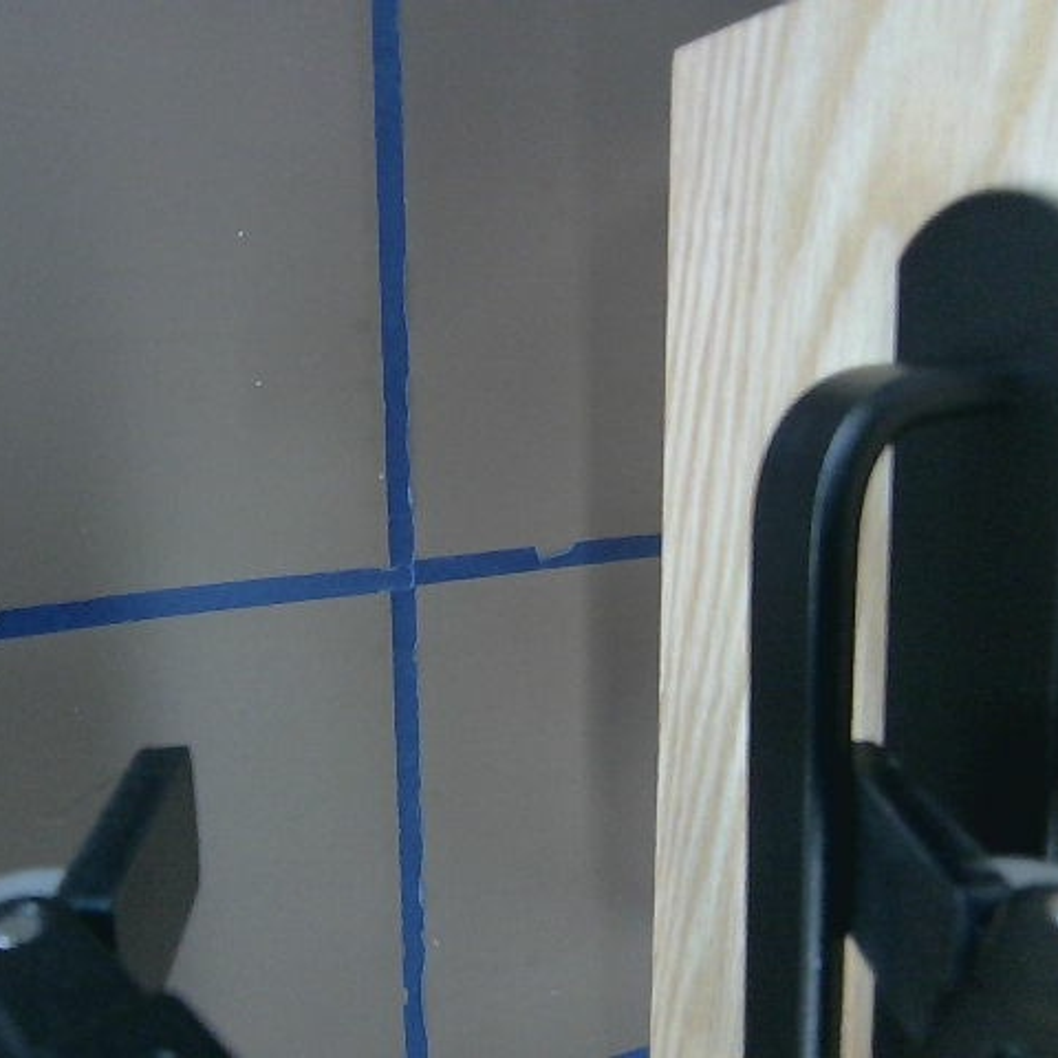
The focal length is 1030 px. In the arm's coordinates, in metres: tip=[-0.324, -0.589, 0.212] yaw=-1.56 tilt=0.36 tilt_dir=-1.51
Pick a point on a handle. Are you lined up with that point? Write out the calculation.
Handle: at (794, 728)
Spot straight below the gripper: (260, 532)
Gap right in the picture ≈ 0.025 m
Gap up in the picture ≈ 0.018 m (measured parallel to the ground, though from here the point appears below the landing spot)
Picture right, in the arm's axes = (cos(yaw), sin(yaw)) = (cos(-1.56), sin(-1.56)) = (0.011, -1.000)
Picture up, in the arm's axes = (-sin(yaw), cos(yaw)) = (1.000, 0.011)
Move = gap right × picture right + gap up × picture up = 0.025 × (0.011, -1.000) + 0.018 × (1.000, 0.011) = (0.018, -0.025) m
New position = tip + move = (-0.324, -0.589) + (0.018, -0.025) = (-0.306, -0.614) m
Distance to move = √(0.018² + (-0.025)²) = 0.031 m
Lined up (within 0.02 m)? 0.031 ≥ 0.02, so no
